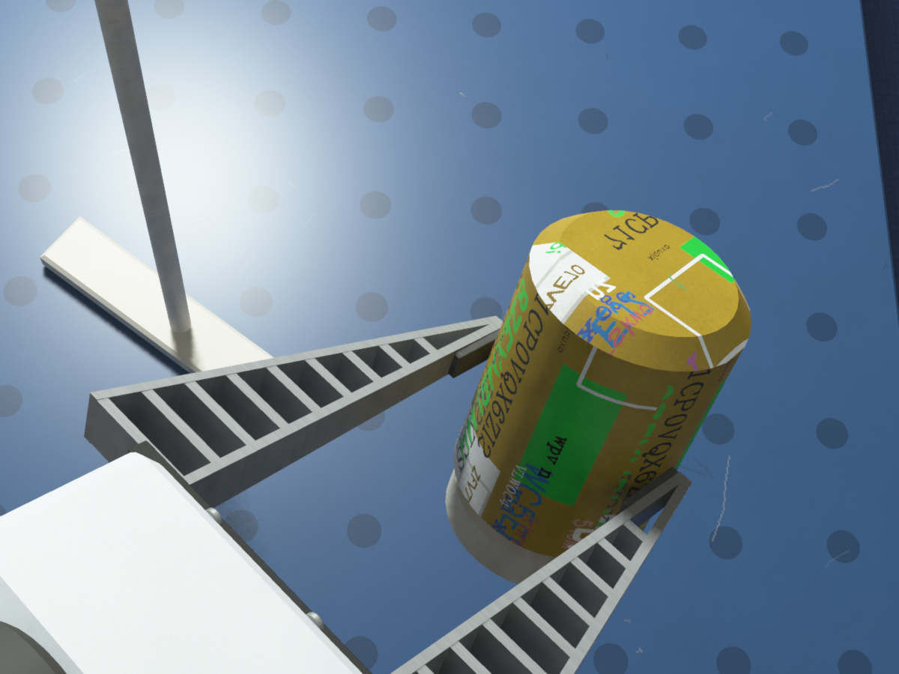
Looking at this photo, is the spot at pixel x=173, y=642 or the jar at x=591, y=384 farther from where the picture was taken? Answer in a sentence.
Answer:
Ranking the spot at pixel x=173, y=642 and the jar at x=591, y=384 by depth, the farther comes out as the jar at x=591, y=384.
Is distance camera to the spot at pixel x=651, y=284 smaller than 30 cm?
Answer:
no
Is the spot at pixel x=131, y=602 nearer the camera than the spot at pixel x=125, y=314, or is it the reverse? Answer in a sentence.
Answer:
Between the spot at pixel x=131, y=602 and the spot at pixel x=125, y=314, the one more in the foreground is the spot at pixel x=131, y=602.
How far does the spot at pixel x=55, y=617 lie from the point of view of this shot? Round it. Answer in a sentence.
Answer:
The camera is separated from the spot at pixel x=55, y=617 by 29 cm.
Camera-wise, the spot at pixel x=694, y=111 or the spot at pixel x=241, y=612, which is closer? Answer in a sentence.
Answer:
Of the spot at pixel x=694, y=111 and the spot at pixel x=241, y=612, the one in front from the camera's view is the spot at pixel x=241, y=612.
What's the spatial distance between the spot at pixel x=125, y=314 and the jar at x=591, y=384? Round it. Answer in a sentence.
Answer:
From the spot at pixel x=125, y=314 to the jar at x=591, y=384 it is 42 cm.
